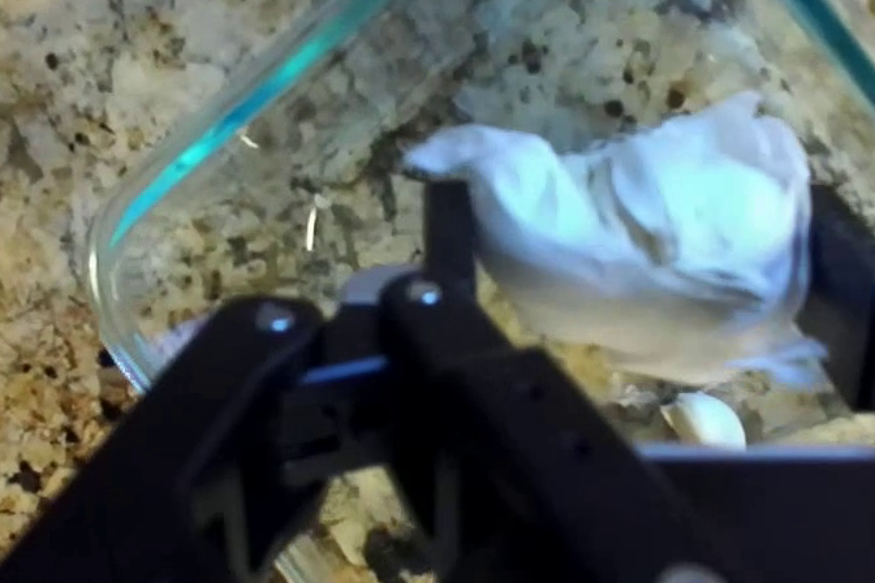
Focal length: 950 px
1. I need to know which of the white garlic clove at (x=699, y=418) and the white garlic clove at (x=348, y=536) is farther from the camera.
The white garlic clove at (x=348, y=536)
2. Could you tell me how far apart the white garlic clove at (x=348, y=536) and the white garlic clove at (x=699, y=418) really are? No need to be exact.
Approximately 12cm
